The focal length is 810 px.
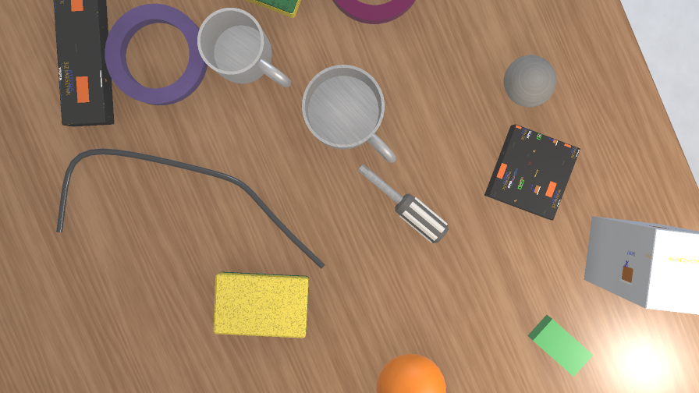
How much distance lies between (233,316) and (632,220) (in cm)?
46.4

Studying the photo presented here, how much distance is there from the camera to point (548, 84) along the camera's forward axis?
0.871m

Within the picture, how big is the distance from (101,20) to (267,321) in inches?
14.89

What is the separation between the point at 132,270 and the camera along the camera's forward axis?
3.043ft

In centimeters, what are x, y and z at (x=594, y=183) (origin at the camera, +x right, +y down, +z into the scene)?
(27.8, -1.5, 92.7)

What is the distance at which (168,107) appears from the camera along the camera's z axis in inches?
36.27

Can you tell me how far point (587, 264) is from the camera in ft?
3.033

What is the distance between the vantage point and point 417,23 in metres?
0.919

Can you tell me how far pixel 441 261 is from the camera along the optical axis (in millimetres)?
929

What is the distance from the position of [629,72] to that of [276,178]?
0.418m

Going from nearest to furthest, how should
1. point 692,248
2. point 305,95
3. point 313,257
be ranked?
point 692,248
point 305,95
point 313,257

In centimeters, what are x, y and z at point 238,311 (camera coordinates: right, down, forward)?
(-12.3, 12.8, 90.5)

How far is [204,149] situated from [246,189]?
0.217 ft

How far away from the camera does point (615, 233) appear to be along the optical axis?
33.18 inches

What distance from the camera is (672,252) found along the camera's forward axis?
0.737 metres

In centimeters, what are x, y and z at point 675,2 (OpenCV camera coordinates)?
(71.7, -42.7, 179.3)

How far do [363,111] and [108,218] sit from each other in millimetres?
314

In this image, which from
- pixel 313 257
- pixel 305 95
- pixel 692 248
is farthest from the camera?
pixel 313 257

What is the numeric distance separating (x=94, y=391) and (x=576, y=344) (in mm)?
548

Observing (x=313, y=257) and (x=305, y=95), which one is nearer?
(x=305, y=95)

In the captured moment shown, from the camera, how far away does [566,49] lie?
36.27 inches

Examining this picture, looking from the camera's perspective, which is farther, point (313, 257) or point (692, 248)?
point (313, 257)
